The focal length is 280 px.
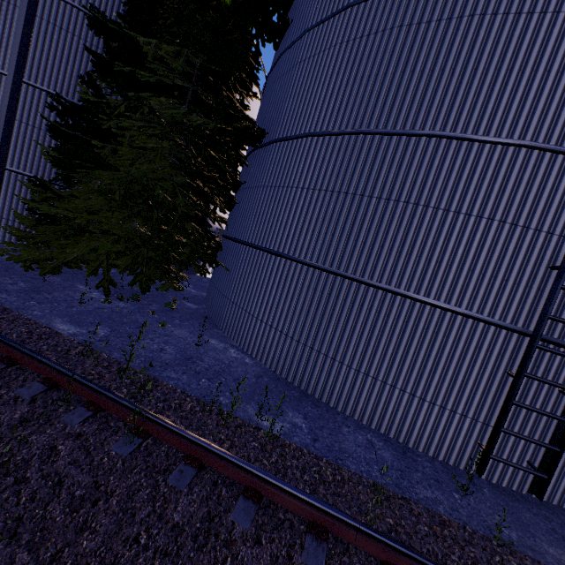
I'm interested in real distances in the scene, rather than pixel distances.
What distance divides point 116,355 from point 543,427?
7969 mm

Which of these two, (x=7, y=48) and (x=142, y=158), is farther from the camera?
(x=7, y=48)

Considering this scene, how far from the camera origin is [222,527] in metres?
2.74

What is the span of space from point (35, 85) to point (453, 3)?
13.1 m

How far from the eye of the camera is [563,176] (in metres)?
4.79

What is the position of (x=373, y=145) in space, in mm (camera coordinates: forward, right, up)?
(6051, 1957, 2940)

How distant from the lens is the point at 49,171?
10.8 metres

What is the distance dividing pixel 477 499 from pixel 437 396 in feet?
5.14

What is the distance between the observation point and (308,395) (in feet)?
20.8

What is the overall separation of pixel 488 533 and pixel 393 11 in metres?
9.55

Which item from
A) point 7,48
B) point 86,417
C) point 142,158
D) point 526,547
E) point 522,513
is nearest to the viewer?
point 86,417

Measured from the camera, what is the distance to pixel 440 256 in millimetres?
5371

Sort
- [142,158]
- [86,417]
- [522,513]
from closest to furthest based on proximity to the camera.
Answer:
[86,417], [522,513], [142,158]

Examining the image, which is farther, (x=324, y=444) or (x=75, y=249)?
(x=75, y=249)

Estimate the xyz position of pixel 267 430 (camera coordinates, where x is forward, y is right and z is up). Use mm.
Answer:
(4664, -240, -2441)

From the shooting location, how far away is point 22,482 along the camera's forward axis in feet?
8.48

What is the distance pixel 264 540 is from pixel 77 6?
1599cm

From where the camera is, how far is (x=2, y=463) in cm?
270

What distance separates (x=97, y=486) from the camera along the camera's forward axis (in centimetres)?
275

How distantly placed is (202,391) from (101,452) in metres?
2.12

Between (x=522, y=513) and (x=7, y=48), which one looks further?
(x=7, y=48)

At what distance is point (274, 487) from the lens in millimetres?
3209

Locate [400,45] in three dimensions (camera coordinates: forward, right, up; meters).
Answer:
(5.91, 2.47, 4.96)
